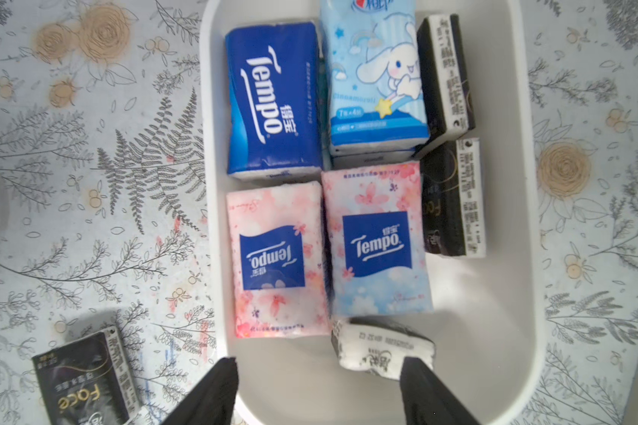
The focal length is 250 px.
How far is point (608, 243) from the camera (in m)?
0.188
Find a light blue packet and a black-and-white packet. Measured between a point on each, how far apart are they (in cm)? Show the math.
Light blue packet: pixel (375, 78), depth ≈ 12.8 cm
Black-and-white packet: pixel (384, 348), depth ≈ 12.5 cm
Gap across the image ≈ 12.6 cm
Depth gap = 12.8 - 12.5 = 0.3 cm
Total distance = √(gap across the image² + depth gap²) = √(12.6² + 0.3²) = 12.6 cm
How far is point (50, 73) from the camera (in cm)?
19.9
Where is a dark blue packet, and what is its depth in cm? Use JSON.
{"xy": [273, 102], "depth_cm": 13.0}
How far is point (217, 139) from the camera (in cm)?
13.1
